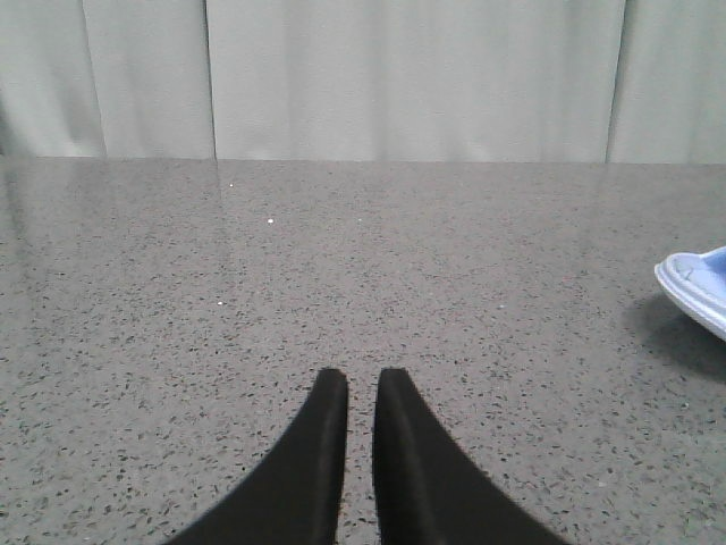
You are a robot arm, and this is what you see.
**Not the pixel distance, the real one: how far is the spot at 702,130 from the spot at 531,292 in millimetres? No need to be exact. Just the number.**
422

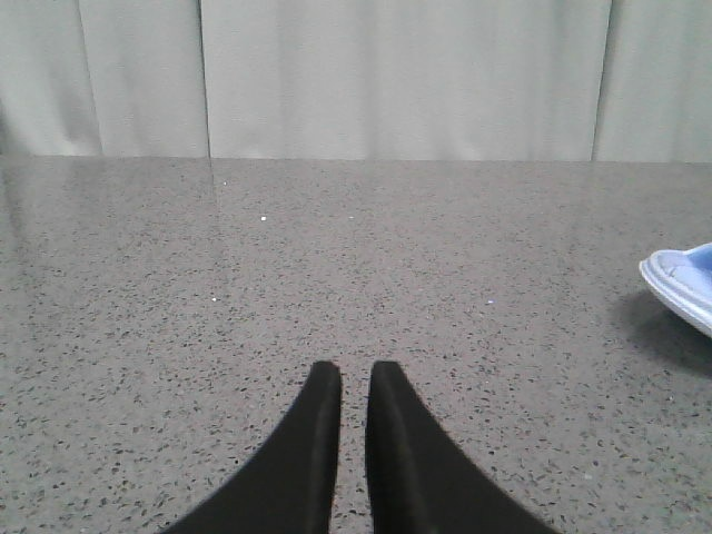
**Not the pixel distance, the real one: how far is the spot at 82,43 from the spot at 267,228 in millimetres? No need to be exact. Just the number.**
314

